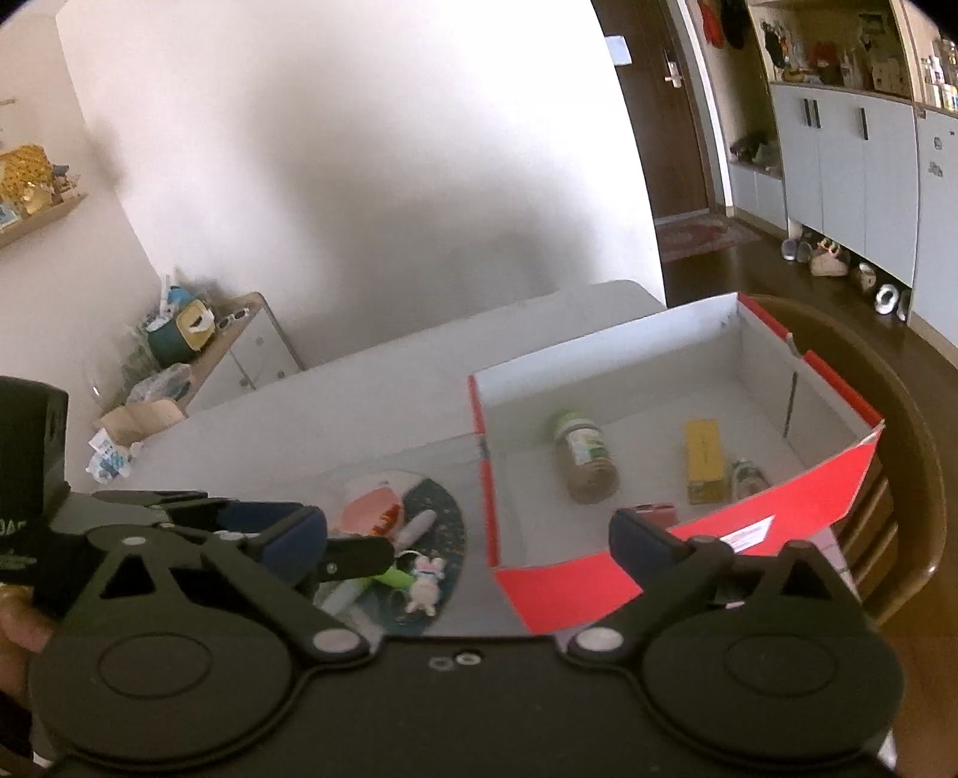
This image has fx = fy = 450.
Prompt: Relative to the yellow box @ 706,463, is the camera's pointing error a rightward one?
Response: no

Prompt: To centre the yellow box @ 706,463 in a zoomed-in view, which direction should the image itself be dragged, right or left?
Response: left

